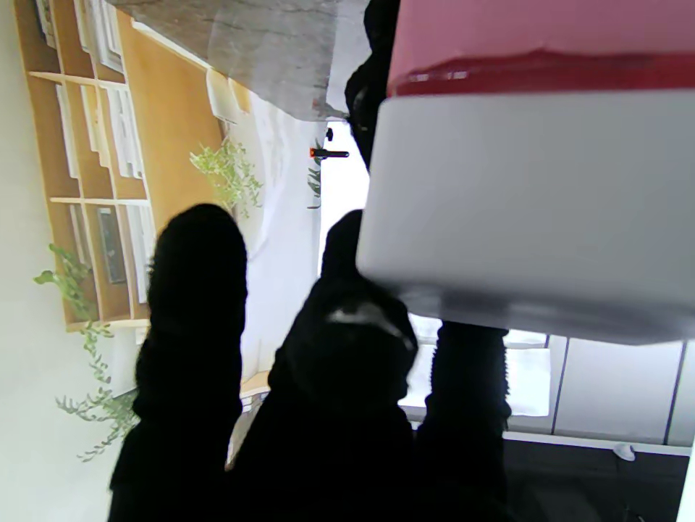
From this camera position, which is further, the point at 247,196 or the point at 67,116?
the point at 247,196

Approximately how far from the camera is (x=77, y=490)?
34.5 cm

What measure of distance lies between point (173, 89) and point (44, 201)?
24.4 centimetres

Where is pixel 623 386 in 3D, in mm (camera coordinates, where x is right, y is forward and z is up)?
(2428, 3381, -1097)

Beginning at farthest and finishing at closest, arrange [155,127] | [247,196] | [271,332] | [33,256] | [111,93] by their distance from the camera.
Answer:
[271,332]
[247,196]
[155,127]
[111,93]
[33,256]

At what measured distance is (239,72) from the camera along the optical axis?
0.61 m

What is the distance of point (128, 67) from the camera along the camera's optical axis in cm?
44.7

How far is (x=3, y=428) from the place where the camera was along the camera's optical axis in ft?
0.96

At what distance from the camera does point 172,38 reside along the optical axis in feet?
1.66

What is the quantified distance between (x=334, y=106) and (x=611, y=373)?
374.6 cm

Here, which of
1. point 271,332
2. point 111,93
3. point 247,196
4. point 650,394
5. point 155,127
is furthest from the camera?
point 650,394

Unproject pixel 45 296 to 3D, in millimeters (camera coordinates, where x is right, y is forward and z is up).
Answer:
(-248, 329, -30)

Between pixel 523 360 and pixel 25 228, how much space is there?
1.81m

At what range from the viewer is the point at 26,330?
313 mm

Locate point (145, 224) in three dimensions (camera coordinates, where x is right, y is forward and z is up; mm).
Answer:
(-218, 431, 39)

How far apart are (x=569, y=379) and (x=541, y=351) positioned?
2.15 metres

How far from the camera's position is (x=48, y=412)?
0.32 metres

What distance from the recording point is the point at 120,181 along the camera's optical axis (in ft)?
1.35

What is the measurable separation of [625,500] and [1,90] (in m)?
4.34

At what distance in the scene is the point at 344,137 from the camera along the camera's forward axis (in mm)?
983

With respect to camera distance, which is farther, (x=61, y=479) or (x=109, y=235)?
(x=109, y=235)

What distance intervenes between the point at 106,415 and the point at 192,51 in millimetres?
463

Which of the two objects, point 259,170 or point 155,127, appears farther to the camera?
point 259,170
